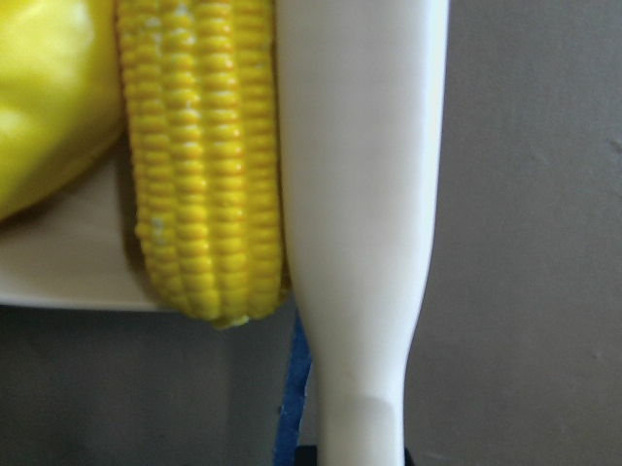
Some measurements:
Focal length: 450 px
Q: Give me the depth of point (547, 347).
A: 19.6 centimetres
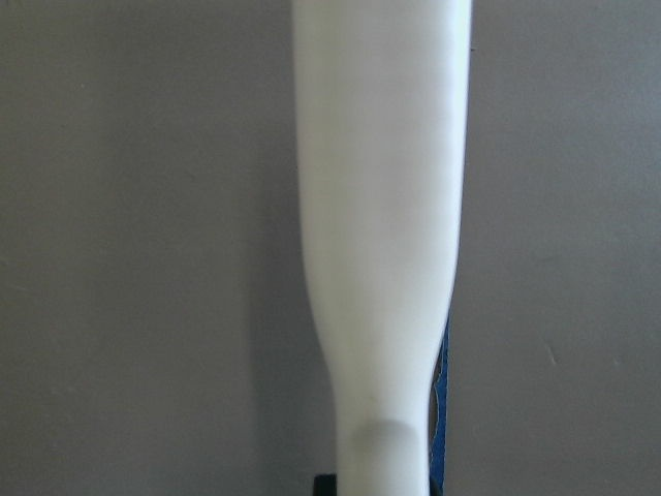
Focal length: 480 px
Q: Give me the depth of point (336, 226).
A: 13.7 centimetres
